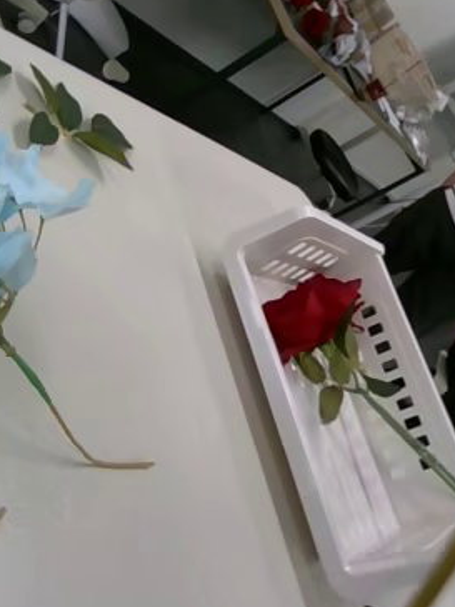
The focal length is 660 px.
the point at (x=210, y=394) camera distance - 60.5 centimeters
the point at (x=454, y=522) camera distance - 74.7 centimeters
the point at (x=69, y=0) camera distance - 207.7 centimeters
the point at (x=312, y=394) camera distance - 76.3 centimeters
the point at (x=140, y=139) camera distance - 69.7 centimeters
the point at (x=174, y=135) camera distance - 77.0 centimeters
measured depth of the point at (x=125, y=331) - 53.8 centimeters
